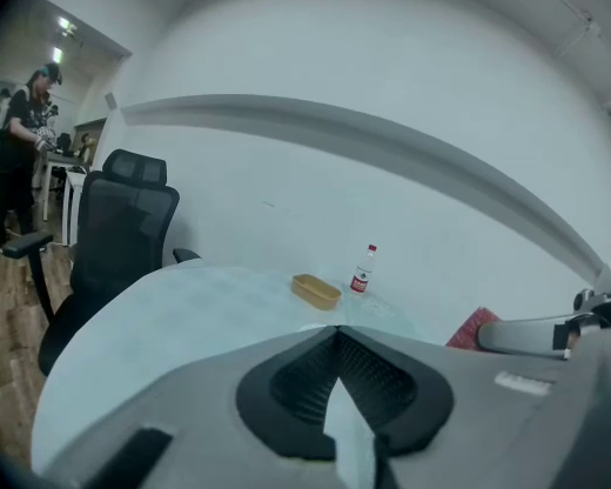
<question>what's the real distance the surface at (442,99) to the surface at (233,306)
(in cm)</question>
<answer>The distance of the surface at (442,99) from the surface at (233,306) is about 108.8cm.</answer>
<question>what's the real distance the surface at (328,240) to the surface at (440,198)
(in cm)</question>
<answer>The distance of the surface at (328,240) from the surface at (440,198) is about 58.7cm.</answer>
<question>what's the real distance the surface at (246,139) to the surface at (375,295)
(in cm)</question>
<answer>The distance of the surface at (246,139) from the surface at (375,295) is about 110.9cm.</answer>
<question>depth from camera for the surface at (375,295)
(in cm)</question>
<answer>The camera sees the surface at (375,295) at a depth of 78.6cm.</answer>
